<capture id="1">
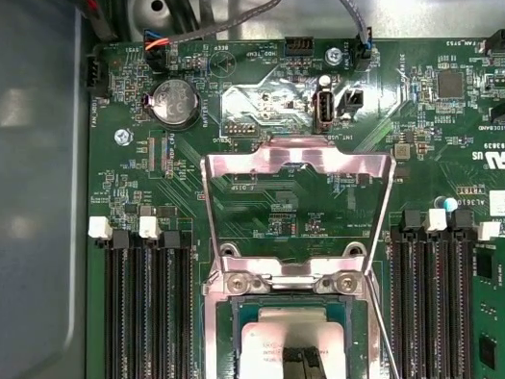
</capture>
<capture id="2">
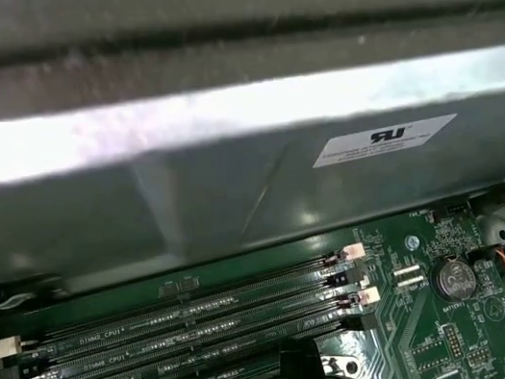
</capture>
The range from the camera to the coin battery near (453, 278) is 18.4 cm.
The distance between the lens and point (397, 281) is 18.5 cm.
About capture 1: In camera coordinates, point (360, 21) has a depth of 12.7 cm.
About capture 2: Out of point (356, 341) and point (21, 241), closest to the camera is point (21, 241).
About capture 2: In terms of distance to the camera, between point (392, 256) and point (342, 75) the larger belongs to point (392, 256).
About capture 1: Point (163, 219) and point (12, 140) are 6.4 cm apart.
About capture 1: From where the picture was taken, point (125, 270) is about 16.5 cm away.
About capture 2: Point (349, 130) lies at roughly 7.6 cm from the camera.
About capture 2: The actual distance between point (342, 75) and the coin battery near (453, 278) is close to 18.1 cm.
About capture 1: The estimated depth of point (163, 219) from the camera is 17.0 cm.
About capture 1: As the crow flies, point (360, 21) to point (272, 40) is 5.5 cm.
